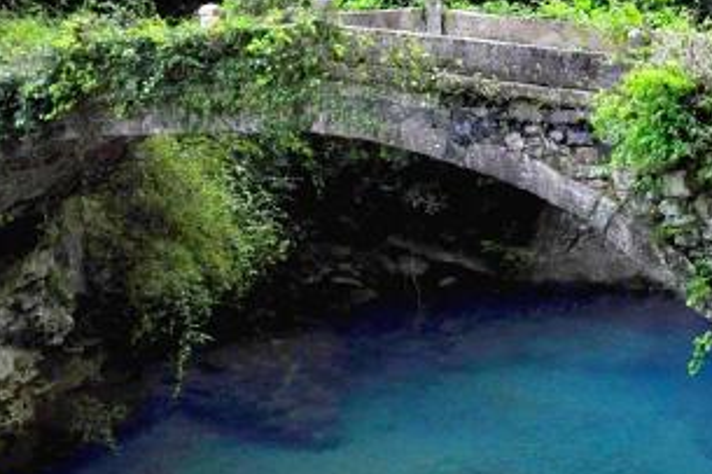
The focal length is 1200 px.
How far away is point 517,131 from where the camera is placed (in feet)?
29.8

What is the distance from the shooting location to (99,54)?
11039 millimetres

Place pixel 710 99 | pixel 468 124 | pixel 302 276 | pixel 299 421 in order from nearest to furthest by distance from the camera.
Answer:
1. pixel 710 99
2. pixel 468 124
3. pixel 299 421
4. pixel 302 276

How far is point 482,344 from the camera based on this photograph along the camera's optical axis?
676 inches

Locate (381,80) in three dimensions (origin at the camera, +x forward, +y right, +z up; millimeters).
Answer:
(9825, 204, 1272)

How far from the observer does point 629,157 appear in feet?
26.0

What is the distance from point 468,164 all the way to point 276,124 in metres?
1.97

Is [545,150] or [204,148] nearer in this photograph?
[545,150]

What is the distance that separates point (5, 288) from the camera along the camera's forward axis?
13635mm

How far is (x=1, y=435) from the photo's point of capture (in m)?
13.5

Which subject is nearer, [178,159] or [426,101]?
[426,101]

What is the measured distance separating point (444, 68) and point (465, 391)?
7018 millimetres

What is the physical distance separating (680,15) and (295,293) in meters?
9.89

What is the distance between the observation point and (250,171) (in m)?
16.7

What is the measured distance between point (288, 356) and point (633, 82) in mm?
9688

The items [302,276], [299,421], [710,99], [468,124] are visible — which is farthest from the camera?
[302,276]

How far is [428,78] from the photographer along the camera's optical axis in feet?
31.1

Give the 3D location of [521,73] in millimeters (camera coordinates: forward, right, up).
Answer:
(8984, 1215, 1204)

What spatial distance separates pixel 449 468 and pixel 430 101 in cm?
535

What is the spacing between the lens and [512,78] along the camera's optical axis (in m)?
9.07

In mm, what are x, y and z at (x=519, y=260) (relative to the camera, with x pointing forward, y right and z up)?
(19402, 2594, -374)

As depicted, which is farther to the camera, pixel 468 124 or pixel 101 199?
pixel 101 199

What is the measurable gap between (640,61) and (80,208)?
8637mm
